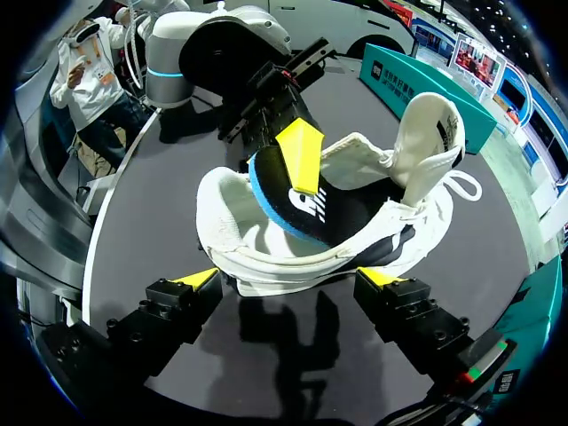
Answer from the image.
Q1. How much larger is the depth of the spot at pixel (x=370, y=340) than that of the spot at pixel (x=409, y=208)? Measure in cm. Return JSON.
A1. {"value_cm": 3.2}

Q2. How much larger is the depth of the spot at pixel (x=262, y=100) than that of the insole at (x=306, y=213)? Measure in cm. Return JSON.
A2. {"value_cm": 2.7}

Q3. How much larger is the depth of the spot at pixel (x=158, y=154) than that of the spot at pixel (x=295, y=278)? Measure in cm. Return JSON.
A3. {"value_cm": 17.5}

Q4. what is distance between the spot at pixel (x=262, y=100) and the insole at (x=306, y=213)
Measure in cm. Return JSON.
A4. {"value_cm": 9.5}

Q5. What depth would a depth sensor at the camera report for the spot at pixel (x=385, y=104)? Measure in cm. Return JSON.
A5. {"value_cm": 40.4}

